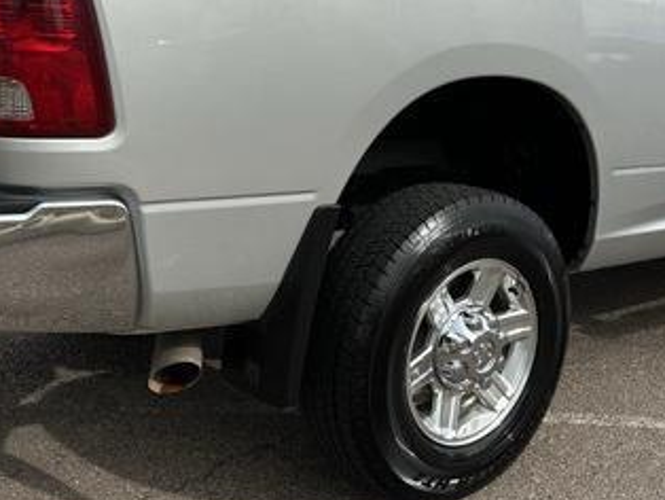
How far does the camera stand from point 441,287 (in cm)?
260

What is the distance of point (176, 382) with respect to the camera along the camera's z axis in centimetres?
242

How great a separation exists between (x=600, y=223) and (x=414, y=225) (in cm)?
85

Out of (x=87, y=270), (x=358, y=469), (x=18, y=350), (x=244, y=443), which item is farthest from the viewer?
(x=18, y=350)

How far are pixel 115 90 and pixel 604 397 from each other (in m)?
2.19

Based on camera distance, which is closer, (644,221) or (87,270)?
(87,270)

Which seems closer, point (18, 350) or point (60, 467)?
point (60, 467)

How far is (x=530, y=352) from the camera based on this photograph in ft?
9.38

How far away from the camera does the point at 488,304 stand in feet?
9.14

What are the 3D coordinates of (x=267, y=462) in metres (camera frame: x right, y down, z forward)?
(-0.18, 0.60, 3.02)

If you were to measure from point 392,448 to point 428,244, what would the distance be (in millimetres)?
511

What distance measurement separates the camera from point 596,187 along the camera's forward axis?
3.01 m

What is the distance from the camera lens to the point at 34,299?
2130 millimetres

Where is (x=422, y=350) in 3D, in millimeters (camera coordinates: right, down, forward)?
(232, 257, 2700)

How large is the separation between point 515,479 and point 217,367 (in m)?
0.96

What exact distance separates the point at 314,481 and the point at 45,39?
1451mm

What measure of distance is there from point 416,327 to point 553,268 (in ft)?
1.61

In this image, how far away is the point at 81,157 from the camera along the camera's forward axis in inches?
80.5

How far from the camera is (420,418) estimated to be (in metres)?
2.73

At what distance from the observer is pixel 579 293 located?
482 cm

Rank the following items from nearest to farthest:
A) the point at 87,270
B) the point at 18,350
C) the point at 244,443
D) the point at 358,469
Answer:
the point at 87,270 < the point at 358,469 < the point at 244,443 < the point at 18,350

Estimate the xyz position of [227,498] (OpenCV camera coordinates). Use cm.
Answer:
(-27, 65, 283)

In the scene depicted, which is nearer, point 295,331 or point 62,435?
point 295,331
